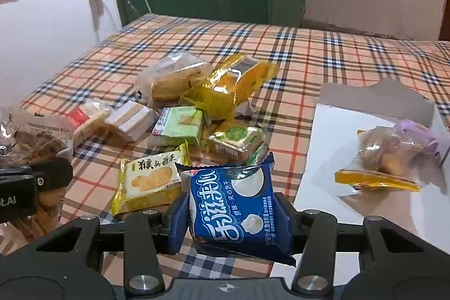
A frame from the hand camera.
Operator: Which direction, left or right, would you tug the yellow biscuit packet at 148,181 to get it farther from the middle of the image?
Robot: left
Operator: In normalised coordinates running from -1 at the left edge to +1 at the right edge, is the yellow biscuit packet at 148,181's horizontal coordinate negative or positive?
Robot: negative
Operator: Which side edge of the image, right or left, would the white box at 447,214 reach first if pushed sideways along the shortest route out?
Robot: right
Operator: Which way should the white box at 447,214 be pushed to move it toward the nearest side edge of the photo, left or right?
Robot: right
